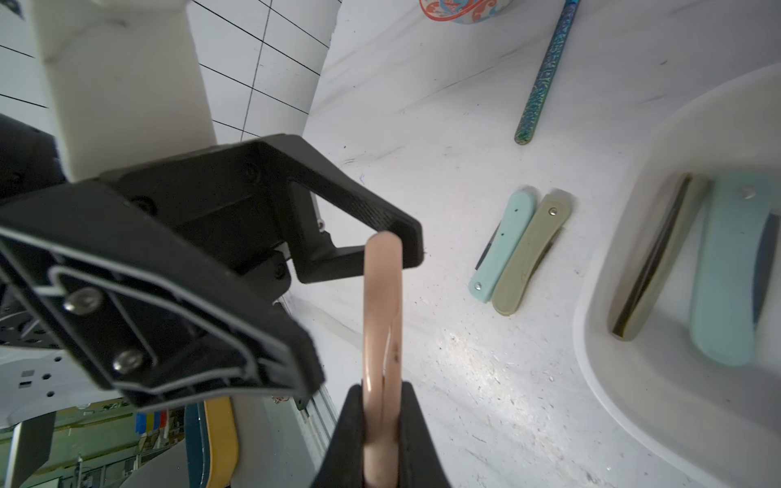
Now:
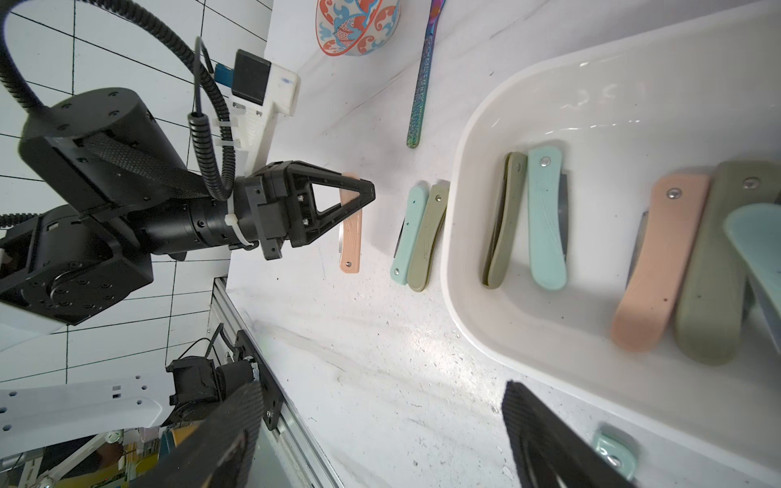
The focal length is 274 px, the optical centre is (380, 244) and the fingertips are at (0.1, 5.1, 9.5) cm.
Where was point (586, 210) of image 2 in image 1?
out of view
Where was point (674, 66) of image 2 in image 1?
out of view
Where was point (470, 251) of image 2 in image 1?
[607, 292]
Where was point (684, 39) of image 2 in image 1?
out of view
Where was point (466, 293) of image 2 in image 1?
[596, 344]
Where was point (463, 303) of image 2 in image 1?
[596, 359]
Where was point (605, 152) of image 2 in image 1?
out of view
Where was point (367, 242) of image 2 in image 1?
[440, 243]
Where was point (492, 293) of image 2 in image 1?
[621, 345]
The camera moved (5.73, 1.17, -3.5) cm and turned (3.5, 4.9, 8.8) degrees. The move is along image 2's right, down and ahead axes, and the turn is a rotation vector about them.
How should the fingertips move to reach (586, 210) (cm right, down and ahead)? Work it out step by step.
Match in image 1: out of view, so can't triangulate
Depth ≈ 19.0 cm
Right of the camera ≈ 14.3 cm
Down from the camera ≈ -2.2 cm
Offset = (right, down, depth) - fingertips = (14.3, -2.2, 19.0) - (0.1, 5.1, 9.5) = (14.2, -7.3, 9.5) cm
Between the fingers? no
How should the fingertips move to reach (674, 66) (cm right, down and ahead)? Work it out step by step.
Match in image 1: out of view, so can't triangulate
Depth ≈ 13.3 cm
Right of the camera ≈ 14.3 cm
Down from the camera ≈ -8.0 cm
Offset = (right, down, depth) - fingertips = (14.3, -8.0, 13.3) - (0.1, 5.1, 9.5) = (14.2, -13.1, 3.8) cm
Between the fingers? no
